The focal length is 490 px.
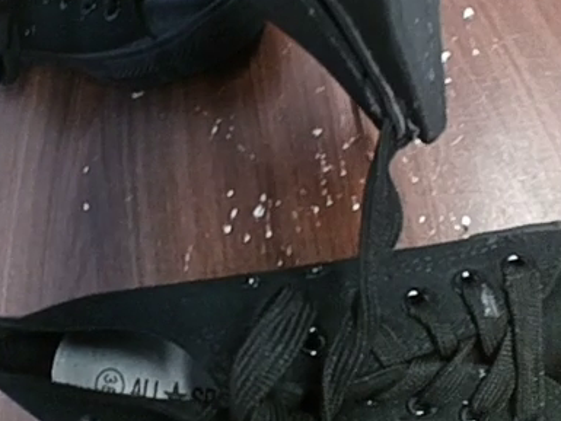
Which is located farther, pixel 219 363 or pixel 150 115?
pixel 150 115

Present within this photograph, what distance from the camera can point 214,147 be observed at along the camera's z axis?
0.746ft

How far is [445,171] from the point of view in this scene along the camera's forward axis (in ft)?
0.648

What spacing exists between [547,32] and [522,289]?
15.1cm

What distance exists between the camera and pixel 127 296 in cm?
15.4

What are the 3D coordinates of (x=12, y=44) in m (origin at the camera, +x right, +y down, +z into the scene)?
(-0.151, -0.094, 0.237)

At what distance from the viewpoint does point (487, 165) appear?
19.4cm

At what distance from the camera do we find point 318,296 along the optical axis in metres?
0.143

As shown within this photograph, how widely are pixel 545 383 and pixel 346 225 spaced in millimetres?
102

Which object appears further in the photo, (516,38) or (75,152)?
(75,152)

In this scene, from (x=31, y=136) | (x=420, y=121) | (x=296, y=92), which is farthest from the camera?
(x=31, y=136)

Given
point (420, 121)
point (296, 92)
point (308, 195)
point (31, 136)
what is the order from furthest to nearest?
point (31, 136)
point (296, 92)
point (308, 195)
point (420, 121)

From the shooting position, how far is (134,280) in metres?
0.212

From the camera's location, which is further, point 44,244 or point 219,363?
point 44,244

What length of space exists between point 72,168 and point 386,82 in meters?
0.190

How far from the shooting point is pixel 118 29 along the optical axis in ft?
0.724

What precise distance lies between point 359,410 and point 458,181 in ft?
0.346

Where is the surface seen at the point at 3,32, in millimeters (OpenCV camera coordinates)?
(-153, -99, 230)

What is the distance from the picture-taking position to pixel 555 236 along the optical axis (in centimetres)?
13.8

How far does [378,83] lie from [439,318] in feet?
0.220

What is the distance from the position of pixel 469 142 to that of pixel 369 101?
3.92 inches

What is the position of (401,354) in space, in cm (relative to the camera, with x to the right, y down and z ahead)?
(3.3, 3.9, 12.7)

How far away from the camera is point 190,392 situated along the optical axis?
16.9cm
